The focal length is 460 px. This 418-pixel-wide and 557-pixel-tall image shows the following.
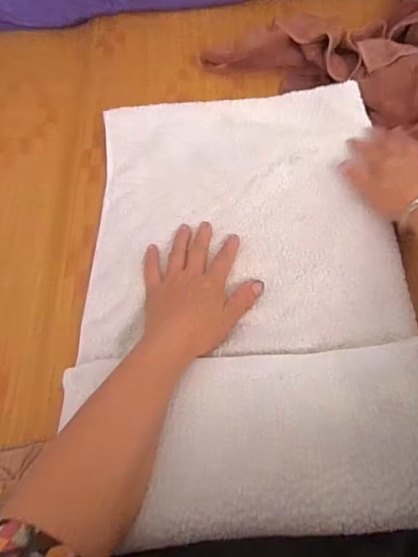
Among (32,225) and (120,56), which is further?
(120,56)

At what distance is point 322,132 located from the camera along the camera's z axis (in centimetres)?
56.8

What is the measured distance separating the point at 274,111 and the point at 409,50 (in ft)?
0.61

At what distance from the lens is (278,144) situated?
57.8 cm

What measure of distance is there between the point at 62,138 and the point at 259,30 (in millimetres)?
334

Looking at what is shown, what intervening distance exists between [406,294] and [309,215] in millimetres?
141

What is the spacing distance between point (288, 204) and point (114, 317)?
0.779 ft

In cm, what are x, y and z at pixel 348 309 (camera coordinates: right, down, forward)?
(14.4, 3.1, 45.9)

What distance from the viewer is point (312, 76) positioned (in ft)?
2.09

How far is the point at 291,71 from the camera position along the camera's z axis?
648 mm

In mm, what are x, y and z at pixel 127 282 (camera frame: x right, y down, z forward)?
(-85, 2, 501)

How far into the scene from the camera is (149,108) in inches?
24.29

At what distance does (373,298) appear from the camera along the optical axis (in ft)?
1.51

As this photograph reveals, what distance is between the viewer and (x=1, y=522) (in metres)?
0.35

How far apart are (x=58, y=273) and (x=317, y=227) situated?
0.31 metres

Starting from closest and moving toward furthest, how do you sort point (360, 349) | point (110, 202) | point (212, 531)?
point (212, 531)
point (360, 349)
point (110, 202)

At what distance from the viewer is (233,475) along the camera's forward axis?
1.269ft

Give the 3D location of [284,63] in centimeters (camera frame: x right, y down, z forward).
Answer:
(11.1, -31.7, 64.7)

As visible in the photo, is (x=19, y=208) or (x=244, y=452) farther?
(x=19, y=208)

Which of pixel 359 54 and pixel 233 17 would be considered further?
pixel 233 17

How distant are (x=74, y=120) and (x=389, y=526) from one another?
2.113 ft

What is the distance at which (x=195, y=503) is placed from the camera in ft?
1.26

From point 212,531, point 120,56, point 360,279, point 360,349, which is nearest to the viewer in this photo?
point 212,531
